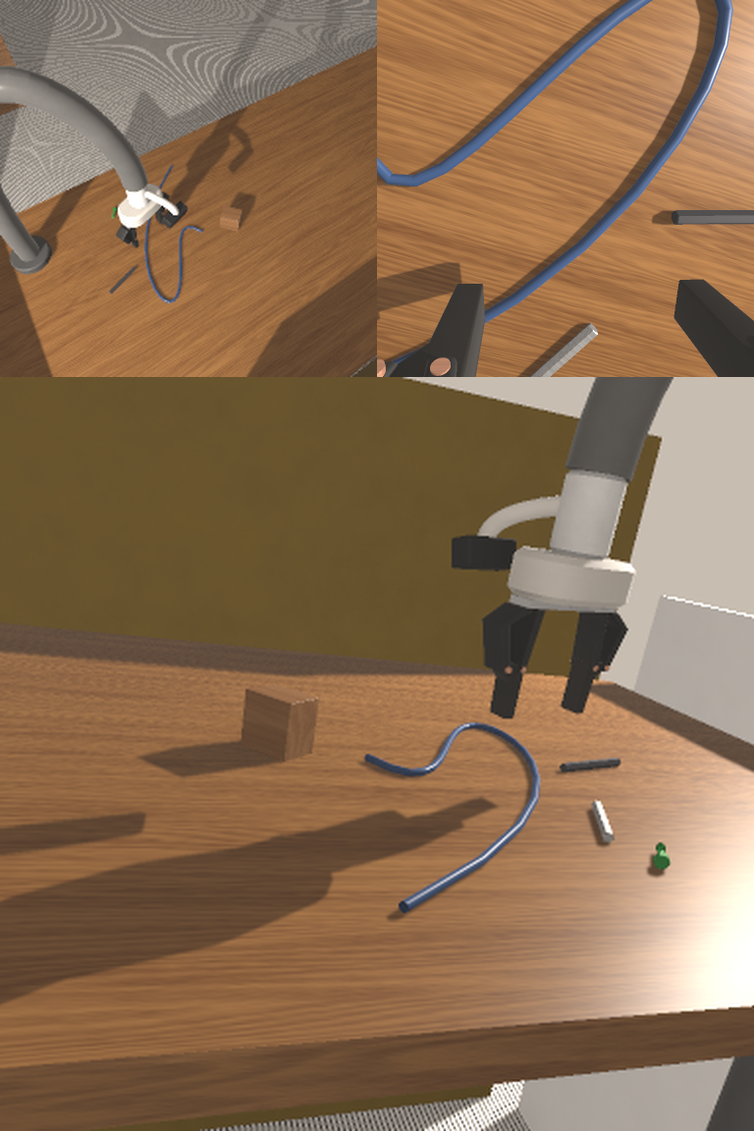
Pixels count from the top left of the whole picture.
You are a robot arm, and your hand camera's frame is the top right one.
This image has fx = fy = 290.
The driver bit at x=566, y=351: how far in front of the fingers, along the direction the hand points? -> 52 mm
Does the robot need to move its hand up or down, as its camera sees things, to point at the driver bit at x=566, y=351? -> down
